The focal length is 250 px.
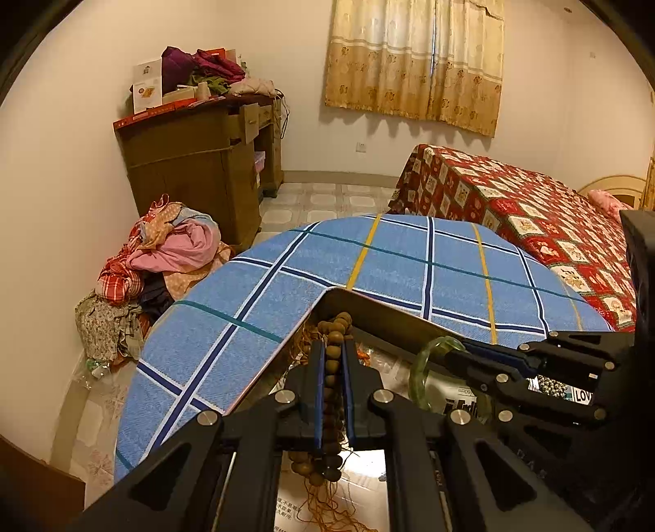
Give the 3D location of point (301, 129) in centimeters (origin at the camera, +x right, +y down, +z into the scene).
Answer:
(-23.3, -123.8, 176.5)

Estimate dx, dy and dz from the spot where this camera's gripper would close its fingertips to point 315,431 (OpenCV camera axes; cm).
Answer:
(-0.4, 1.1, -6.3)

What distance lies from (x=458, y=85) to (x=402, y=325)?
2.187 meters

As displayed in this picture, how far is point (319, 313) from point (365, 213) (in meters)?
1.608

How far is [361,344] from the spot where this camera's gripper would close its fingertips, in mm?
75

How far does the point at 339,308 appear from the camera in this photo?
19.8 cm

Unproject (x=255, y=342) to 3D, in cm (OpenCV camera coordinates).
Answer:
(-5.9, 4.8, 19.0)

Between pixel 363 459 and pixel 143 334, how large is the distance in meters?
1.040

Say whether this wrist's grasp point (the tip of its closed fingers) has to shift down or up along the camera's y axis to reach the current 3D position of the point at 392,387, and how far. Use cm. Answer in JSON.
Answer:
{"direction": "down", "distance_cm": 4.4}

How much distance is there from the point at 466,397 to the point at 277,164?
2.006 meters

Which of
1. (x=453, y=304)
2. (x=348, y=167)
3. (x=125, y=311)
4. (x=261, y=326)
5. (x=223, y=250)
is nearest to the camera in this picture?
(x=261, y=326)

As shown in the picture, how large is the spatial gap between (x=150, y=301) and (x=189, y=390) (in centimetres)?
91.2

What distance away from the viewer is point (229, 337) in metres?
0.192

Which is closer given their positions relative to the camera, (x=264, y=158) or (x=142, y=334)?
(x=142, y=334)

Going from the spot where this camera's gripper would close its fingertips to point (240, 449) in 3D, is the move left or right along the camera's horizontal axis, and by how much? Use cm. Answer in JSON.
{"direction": "left", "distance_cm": 2.3}

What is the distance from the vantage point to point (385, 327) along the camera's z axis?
18.9 cm

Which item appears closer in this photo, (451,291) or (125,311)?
(451,291)

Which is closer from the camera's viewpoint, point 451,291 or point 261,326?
point 261,326

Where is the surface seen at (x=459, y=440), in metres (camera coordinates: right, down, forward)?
(0.036, 0.044, 0.054)

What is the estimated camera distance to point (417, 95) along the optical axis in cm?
146.6

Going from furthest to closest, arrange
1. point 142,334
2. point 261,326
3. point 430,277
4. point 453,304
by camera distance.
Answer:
1. point 142,334
2. point 430,277
3. point 453,304
4. point 261,326

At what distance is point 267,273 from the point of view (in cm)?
25.1

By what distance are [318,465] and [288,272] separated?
0.622 feet

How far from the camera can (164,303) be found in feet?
2.769

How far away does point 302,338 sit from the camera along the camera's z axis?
0.173m

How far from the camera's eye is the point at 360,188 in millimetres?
2047

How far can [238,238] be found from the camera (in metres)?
1.119
